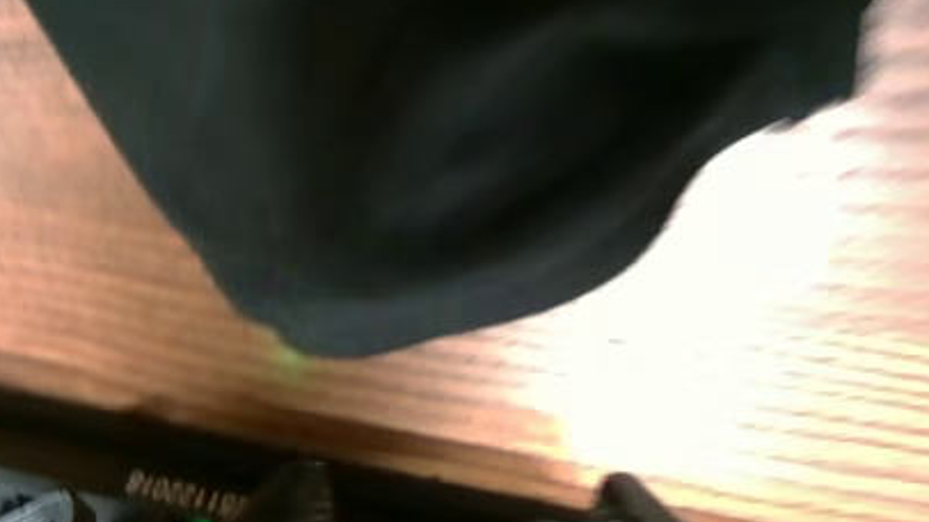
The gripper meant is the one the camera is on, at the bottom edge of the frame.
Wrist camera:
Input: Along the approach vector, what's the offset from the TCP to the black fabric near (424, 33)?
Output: 2 in from the fingertips.
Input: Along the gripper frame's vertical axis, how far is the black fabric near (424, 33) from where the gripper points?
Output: Go 2 in up.
